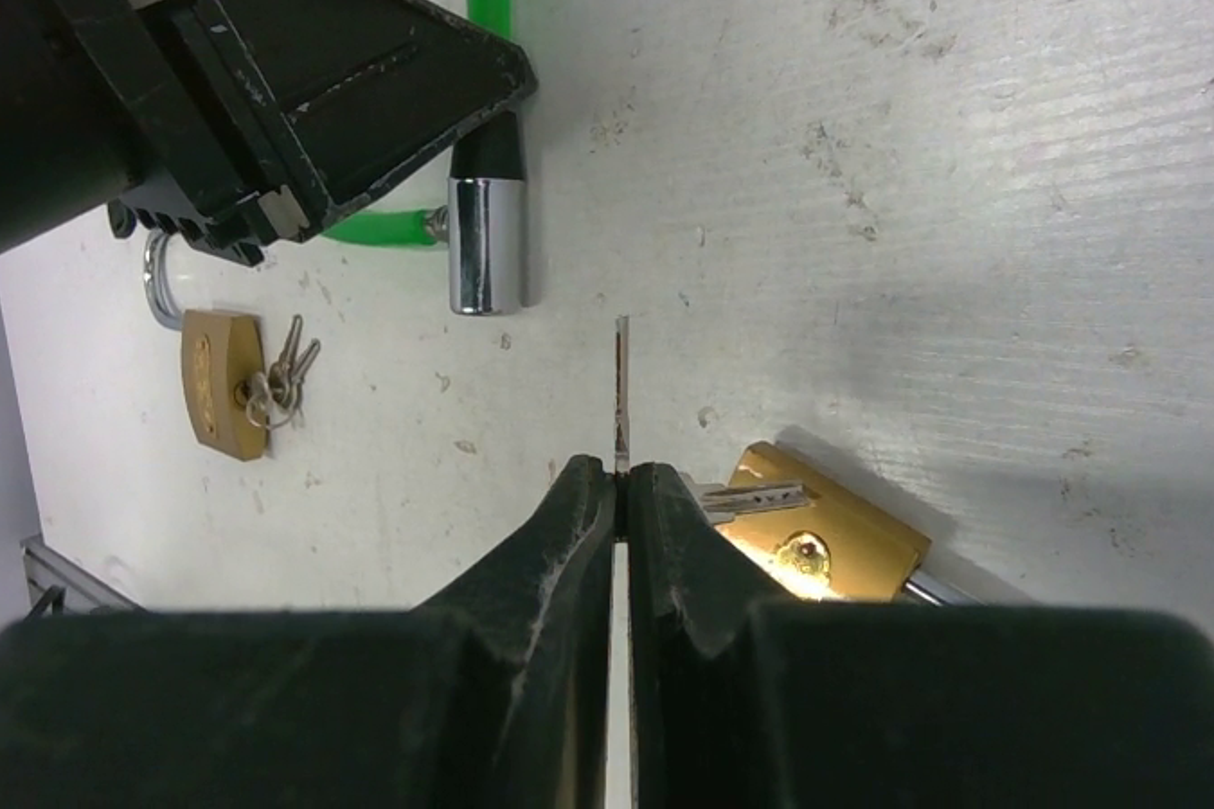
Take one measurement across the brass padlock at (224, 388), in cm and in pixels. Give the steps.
True span ~ 6.7 cm
Edge pixels: (222, 312), (226, 454)
Apparent span = sqrt((226 - 222)**2 + (454 - 312)**2) = 142 px
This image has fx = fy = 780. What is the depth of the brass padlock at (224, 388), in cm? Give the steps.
Distance = focal length * true span / apparent span = 780 * 6.7 / 142 = 36.8 cm
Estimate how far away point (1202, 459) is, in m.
0.137
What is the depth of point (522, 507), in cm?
25.6
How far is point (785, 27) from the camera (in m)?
0.174
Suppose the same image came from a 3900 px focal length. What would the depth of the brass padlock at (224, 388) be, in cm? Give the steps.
Distance = focal length * true span / apparent span = 3900 * 6.7 / 142 = 184.0 cm
